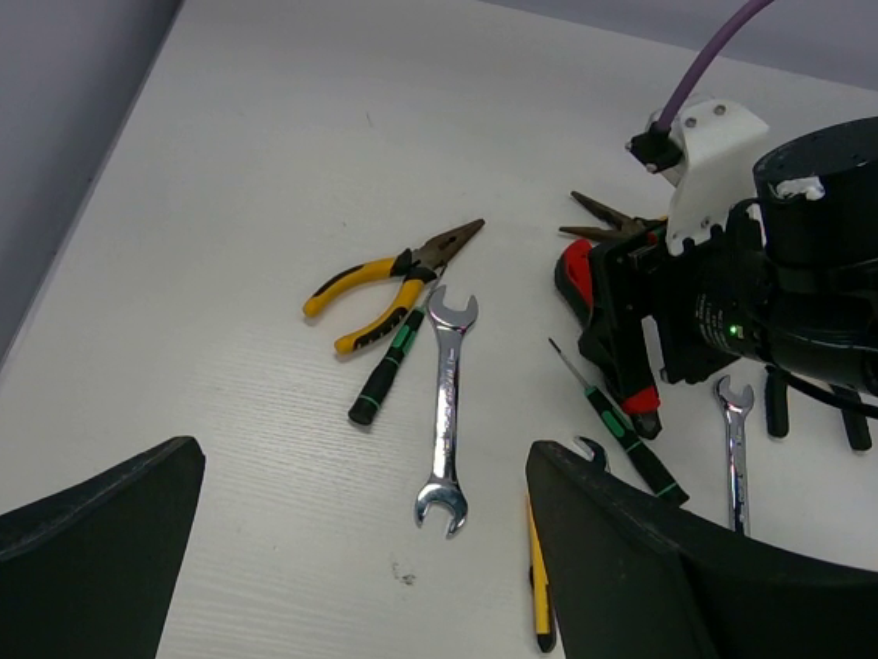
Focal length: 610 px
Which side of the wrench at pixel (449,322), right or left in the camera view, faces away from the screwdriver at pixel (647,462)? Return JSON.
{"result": "left"}
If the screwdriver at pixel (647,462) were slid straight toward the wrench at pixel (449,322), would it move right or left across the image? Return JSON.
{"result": "left"}
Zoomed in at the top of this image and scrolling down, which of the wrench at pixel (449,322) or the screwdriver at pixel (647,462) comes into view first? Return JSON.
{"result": "the wrench"}
